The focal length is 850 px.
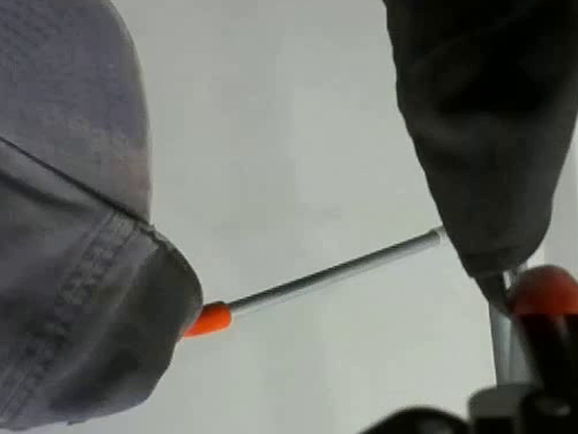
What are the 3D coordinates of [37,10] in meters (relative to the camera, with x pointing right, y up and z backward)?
(-0.082, 0.068, -0.306)

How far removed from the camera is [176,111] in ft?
2.826

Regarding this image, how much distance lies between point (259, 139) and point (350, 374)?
23.4 cm

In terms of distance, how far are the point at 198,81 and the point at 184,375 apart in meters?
0.299

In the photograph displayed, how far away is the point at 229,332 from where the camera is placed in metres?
0.857

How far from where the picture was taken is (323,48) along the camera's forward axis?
29.73 inches

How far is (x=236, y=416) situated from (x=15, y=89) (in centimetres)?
60.2

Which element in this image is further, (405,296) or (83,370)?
(405,296)

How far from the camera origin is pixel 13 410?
1.125 feet

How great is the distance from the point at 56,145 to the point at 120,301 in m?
0.067

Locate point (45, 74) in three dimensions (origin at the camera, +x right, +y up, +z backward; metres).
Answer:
(-0.083, 0.049, -0.317)

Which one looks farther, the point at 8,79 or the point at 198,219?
the point at 198,219

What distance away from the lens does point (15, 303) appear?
341 millimetres

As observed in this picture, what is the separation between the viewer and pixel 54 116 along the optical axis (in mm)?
325

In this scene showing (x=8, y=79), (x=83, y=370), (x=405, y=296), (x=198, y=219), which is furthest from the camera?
(x=198, y=219)

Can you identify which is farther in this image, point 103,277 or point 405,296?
point 405,296

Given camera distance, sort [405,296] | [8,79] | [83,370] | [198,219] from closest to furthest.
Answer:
1. [8,79]
2. [83,370]
3. [405,296]
4. [198,219]

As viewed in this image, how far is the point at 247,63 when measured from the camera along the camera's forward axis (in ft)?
2.635

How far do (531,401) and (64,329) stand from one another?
25.5 centimetres

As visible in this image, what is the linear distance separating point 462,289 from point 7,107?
46.4cm

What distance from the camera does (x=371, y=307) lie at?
760 millimetres

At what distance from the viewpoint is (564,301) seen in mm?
167

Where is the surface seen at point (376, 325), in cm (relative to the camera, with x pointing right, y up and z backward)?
(7.9, -9.8, -75.9)
